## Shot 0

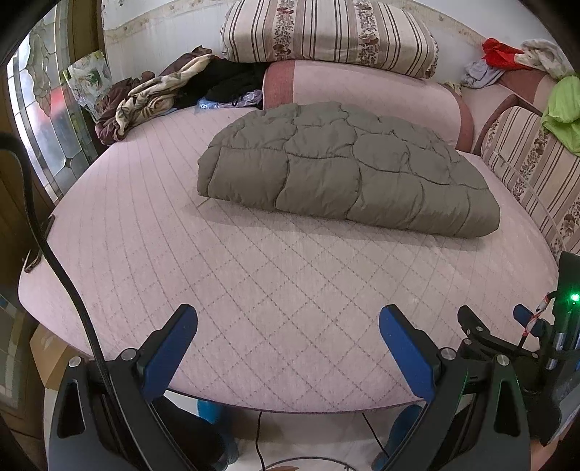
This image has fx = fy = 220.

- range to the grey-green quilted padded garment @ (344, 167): 0.279 m.
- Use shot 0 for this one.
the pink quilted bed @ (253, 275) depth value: 0.264 m.
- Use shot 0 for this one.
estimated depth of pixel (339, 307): 0.240 m.
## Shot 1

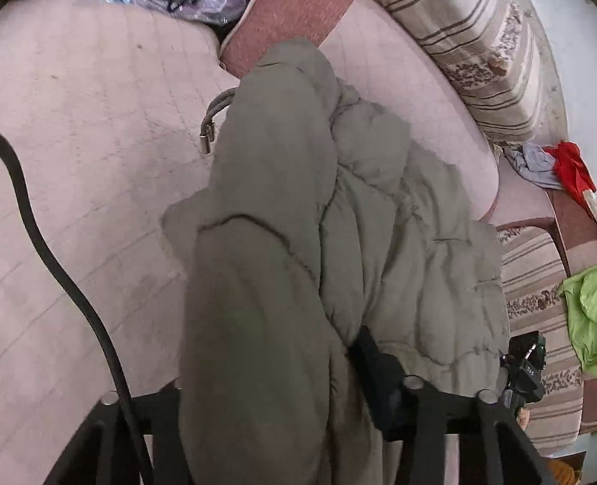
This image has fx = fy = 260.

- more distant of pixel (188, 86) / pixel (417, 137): Pixel (417, 137).
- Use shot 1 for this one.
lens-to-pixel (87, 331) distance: 0.112 m.
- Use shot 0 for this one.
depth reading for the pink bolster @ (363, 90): 0.572 m.
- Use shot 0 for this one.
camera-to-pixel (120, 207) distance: 0.338 m.
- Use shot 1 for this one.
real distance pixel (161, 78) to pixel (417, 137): 0.398 m.
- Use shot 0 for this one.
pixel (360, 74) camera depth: 0.558 m.
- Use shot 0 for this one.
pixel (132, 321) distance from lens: 0.211 m.
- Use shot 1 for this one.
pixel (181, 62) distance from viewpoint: 0.230 m.
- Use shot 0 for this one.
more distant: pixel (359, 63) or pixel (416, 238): Pixel (359, 63).
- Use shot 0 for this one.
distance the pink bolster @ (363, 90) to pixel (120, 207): 0.748 m.
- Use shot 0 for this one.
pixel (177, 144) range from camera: 0.494 m.
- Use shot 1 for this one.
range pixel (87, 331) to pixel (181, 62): 0.288 m.
